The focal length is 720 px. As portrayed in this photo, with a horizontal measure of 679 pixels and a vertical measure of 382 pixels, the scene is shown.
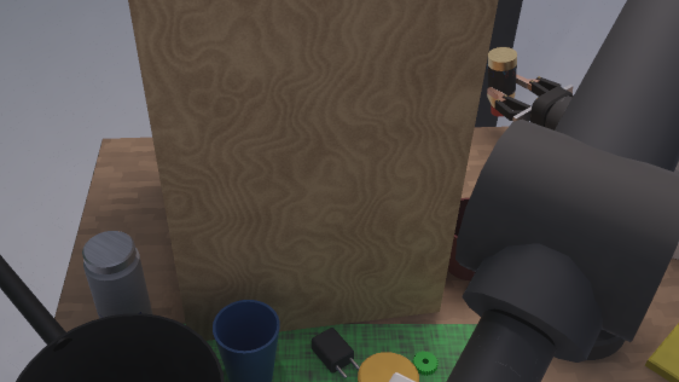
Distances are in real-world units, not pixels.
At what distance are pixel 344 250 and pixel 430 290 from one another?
0.448 ft

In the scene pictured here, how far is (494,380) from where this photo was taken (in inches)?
15.30

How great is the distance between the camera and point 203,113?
0.640 meters

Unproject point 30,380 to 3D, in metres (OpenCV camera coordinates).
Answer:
(-0.299, 0.183, 0.686)

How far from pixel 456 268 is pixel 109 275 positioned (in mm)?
428

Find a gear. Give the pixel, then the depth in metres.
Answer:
(427, 359), 0.831 metres

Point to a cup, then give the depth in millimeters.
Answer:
(248, 334), 805 millimeters

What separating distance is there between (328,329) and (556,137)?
1.576ft

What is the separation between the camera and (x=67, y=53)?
106.81 inches

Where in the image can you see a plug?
(334,351)

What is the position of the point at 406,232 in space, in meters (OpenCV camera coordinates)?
(0.073, 0.046, 0.789)

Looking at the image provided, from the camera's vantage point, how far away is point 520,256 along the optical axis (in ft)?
1.317

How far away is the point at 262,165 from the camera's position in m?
0.691

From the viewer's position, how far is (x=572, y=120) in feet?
1.487

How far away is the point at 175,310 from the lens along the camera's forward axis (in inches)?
34.77

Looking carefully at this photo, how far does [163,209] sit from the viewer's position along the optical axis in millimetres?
1019
